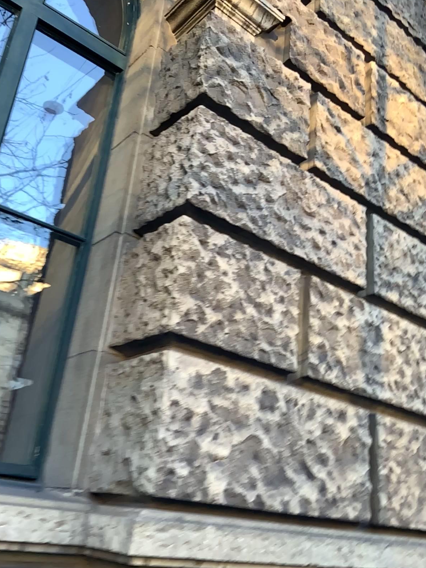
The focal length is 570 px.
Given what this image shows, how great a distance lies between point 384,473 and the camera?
2.49 metres

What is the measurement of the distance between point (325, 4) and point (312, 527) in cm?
271

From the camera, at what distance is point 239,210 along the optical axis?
2297 millimetres

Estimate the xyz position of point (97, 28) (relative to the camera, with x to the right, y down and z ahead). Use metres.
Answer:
(-0.75, -1.67, 3.69)

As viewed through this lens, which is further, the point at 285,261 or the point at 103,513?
the point at 285,261

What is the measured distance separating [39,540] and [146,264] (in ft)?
3.18

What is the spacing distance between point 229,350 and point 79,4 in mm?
2892

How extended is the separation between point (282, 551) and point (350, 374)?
2.78 ft

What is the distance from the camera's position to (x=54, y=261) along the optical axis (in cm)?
342

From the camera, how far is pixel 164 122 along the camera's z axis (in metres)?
2.43

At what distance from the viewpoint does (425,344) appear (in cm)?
294

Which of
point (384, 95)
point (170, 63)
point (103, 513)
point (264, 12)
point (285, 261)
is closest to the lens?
point (103, 513)

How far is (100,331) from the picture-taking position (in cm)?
219

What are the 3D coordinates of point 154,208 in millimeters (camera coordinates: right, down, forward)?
(-233, -301, 2258)

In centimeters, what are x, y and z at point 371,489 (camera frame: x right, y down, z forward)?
(66, 85, 240)

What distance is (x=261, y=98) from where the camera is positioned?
8.37 feet

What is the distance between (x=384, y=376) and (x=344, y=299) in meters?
0.42

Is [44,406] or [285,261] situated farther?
[285,261]

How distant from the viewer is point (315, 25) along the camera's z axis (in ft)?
10.1

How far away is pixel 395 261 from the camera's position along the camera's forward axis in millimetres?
2996

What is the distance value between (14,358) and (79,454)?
0.46m

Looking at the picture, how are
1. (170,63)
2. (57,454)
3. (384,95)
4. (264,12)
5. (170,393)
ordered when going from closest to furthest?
(170,393), (57,454), (170,63), (264,12), (384,95)
